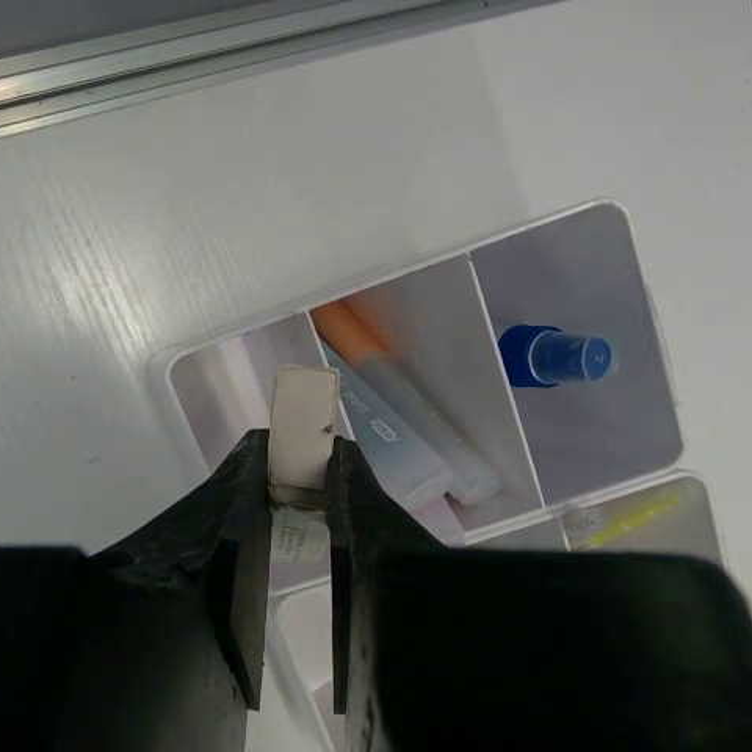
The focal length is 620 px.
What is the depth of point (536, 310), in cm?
24.0
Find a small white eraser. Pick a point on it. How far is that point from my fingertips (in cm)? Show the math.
Where the fingertips would meet: pixel (302, 450), depth ≈ 14.9 cm
Small white eraser: pixel (304, 403), depth ≈ 13.2 cm
Ahead = object depth - fingertip depth = 13.2 - 14.9 = -1.7 cm
Right of the fingertips ≈ 0.1 cm
Down from the fingertips ≈ -1.2 cm
Total distance = √(ahead² + right² + down²) = √((-1.7)² + 0.1² + (-1.2)²) = 2.1 cm
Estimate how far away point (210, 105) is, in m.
0.276
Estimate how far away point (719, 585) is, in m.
0.034
